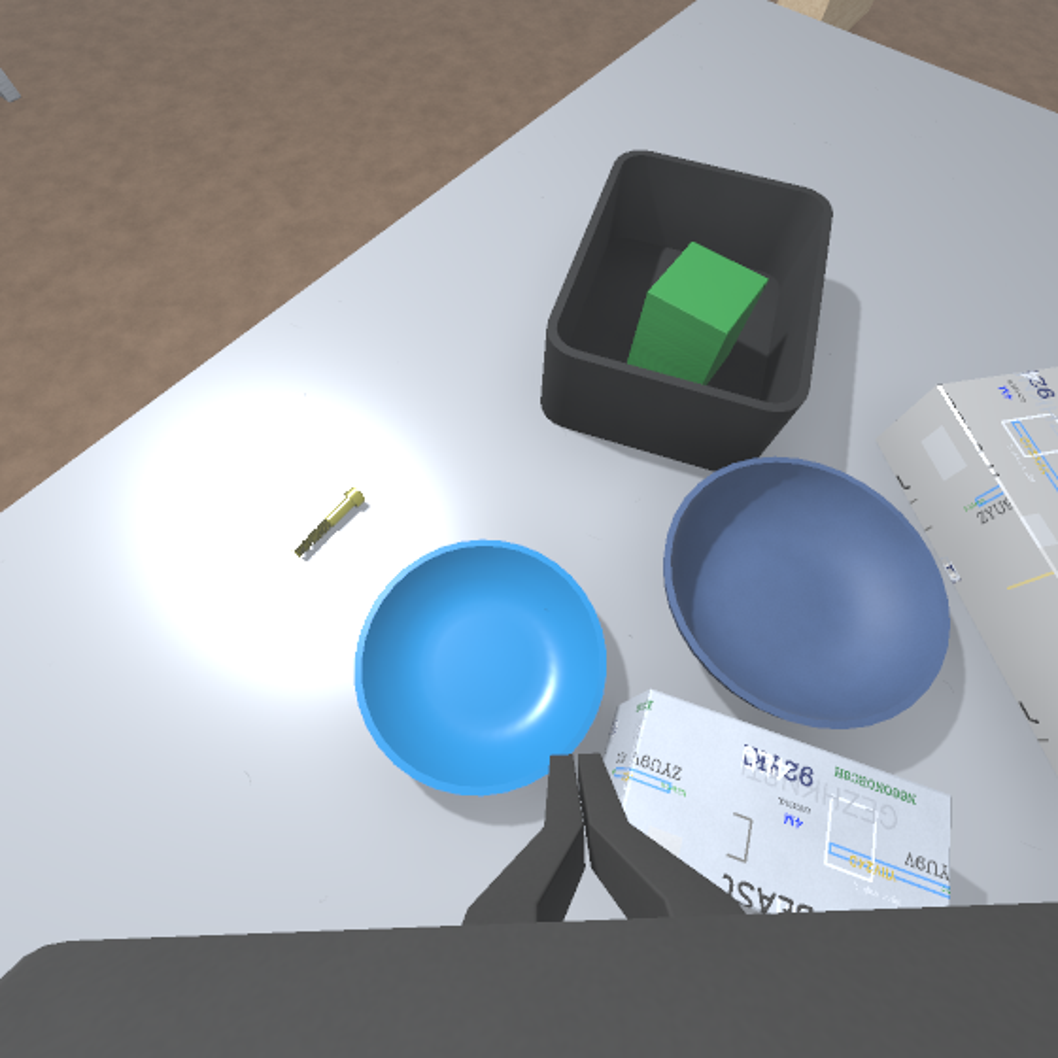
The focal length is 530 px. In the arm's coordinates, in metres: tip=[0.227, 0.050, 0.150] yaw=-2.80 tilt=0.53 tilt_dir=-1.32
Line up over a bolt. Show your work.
Bolt: at (331, 520)
Spot straight below the gripper: (548, 768)
Offset right in the image ≈ -0.097 m
Offset up in the image ≈ 0.111 m
Image right, in the arm's axes = (cos(yaw), sin(yaw)) = (cos(-2.80), sin(-2.80)) = (-0.942, -0.335)
Image up, in the arm's axes = (-sin(yaw), cos(yaw)) = (0.335, -0.942)
Move = offset right × image right + offset up × image up = -0.097 × (-0.942, -0.335) + 0.111 × (0.335, -0.942) = (0.129, -0.072) m
New position = tip + move = (0.227, 0.050) + (0.129, -0.072) = (0.356, -0.022) m
Length of the move = √(0.129² + (-0.072)²) = 0.148 m
Lined up to begin with (within 0.02 m)? 0.148 ≥ 0.02, so no
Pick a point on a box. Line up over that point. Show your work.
Box: at (777, 813)
Spot straight below the gripper: (548, 768)
Offset right in the image ≈ 0.065 m
Offset up in the image ≈ -0.015 m
Image right, in the arm's axes = (cos(yaw), sin(yaw)) = (cos(-2.80), sin(-2.80)) = (-0.942, -0.335)
Image up, in the arm's axes = (-sin(yaw), cos(yaw)) = (0.335, -0.942)
Move = offset right × image right + offset up × image up = 0.065 × (-0.942, -0.335) + (-0.015) × (0.335, -0.942) = (-0.066, -0.008) m
New position = tip + move = (0.227, 0.050) + (-0.066, -0.008) = (0.161, 0.042) m
Length of the move = √((-0.066)² + (-0.008)²) = 0.066 m
Lined up to begin with (within 0.02 m)? 0.066 ≥ 0.02, so no
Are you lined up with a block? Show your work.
Block: at (694, 314)
Spot straight below the gripper: (548, 768)
Offset right in the image ≈ 0.075 m
Offset up in the image ≈ 0.191 m
Image right, in the arm's axes = (cos(yaw), sin(yaw)) = (cos(-2.80), sin(-2.80)) = (-0.942, -0.335)
Image up, in the arm's axes = (-sin(yaw), cos(yaw)) = (0.335, -0.942)
Move = offset right × image right + offset up × image up = 0.075 × (-0.942, -0.335) + 0.191 × (0.335, -0.942) = (-0.007, -0.205) m
New position = tip + move = (0.227, 0.050) + (-0.007, -0.205) = (0.220, -0.155) m
Length of the move = √((-0.007)² + (-0.205)²) = 0.205 m
Lined up (within 0.02 m)? 0.205 ≥ 0.02, so no
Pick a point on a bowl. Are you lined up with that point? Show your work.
Bowl: at (480, 667)
Spot straight below the gripper: (548, 768)
Offset right in the image ≈ -0.027 m
Offset up in the image ≈ 0.040 m
Image right, in the arm's axes = (cos(yaw), sin(yaw)) = (cos(-2.80), sin(-2.80)) = (-0.942, -0.335)
Image up, in the arm's axes = (-sin(yaw), cos(yaw)) = (0.335, -0.942)
Move = offset right × image right + offset up × image up = -0.027 × (-0.942, -0.335) + 0.040 × (0.335, -0.942) = (0.039, -0.029) m
New position = tip + move = (0.227, 0.050) + (0.039, -0.029) = (0.266, 0.021) m
Length of the move = √(0.039² + (-0.029)²) = 0.049 m
Lined up (within 0.02 m)? 0.049 ≥ 0.02, so no
